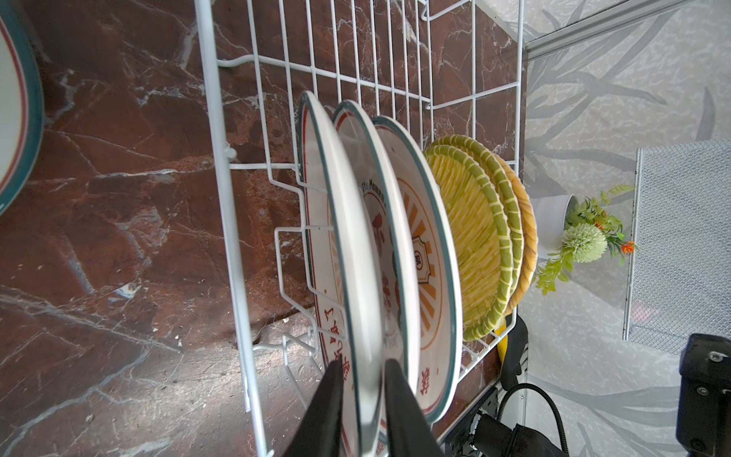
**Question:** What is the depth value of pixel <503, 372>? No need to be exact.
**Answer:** Approximately 58 centimetres

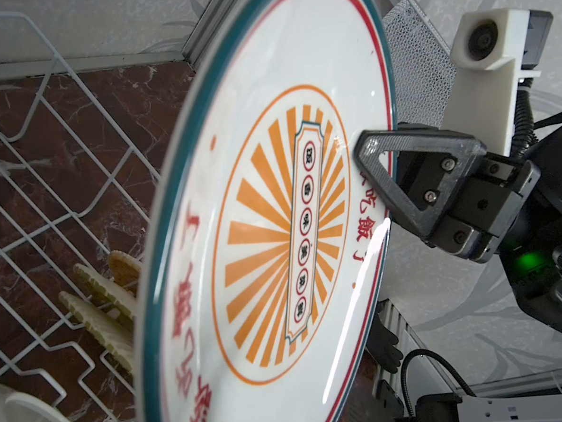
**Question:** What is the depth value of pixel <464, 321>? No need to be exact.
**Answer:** Approximately 76 centimetres

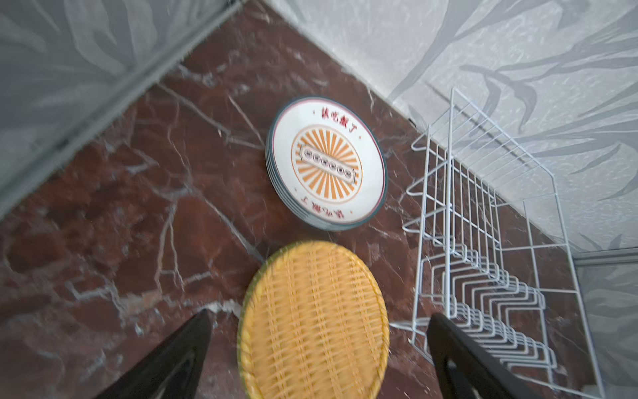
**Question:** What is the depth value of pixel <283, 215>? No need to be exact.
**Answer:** Approximately 32 centimetres

